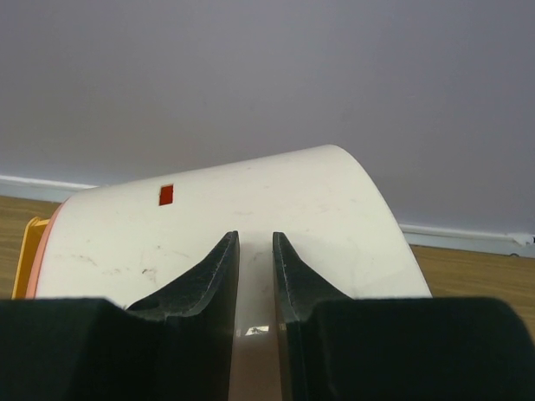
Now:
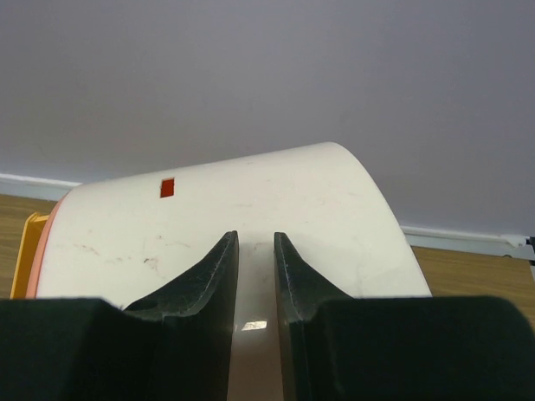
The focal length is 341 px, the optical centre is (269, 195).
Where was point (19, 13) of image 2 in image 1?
[14, 16]
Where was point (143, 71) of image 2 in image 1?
[139, 72]
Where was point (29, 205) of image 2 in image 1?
[32, 207]
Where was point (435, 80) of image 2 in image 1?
[437, 76]
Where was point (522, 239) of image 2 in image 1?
[529, 237]
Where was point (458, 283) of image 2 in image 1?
[463, 283]
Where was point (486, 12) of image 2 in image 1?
[489, 6]
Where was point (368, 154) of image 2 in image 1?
[369, 153]
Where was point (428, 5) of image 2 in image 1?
[427, 0]
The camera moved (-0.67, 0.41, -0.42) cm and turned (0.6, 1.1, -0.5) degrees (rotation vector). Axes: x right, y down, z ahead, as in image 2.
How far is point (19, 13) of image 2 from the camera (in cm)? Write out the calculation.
Same point in image 1: (14, 16)
Lens distortion: small
Without the rotation = (14, 16) rotated by (-0.6, -1.1, 0.5) degrees = (7, 16)
Disparity in x = 7 - 19 = -12 px
Pixels from centre = 7 - 269 = -262 px
Depth = (focal length · move right - pixels from centre · move ahead) / disparity = (341 · (-0.67) - (-262) · (-0.42)) / (-12) = (-228.47 - 110.04) / (-12) = -338.51 / (-12) = 28.2 cm
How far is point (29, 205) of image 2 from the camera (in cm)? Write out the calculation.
Same point in image 1: (32, 207)
Lens distortion: small
Without the rotation = (32, 207) rotated by (-0.6, -1.1, 0.5) degrees = (22, 209)
Disparity in x = 22 - 29 = -7 px, too small to triangulate
Depth ≈ 47.1 cm
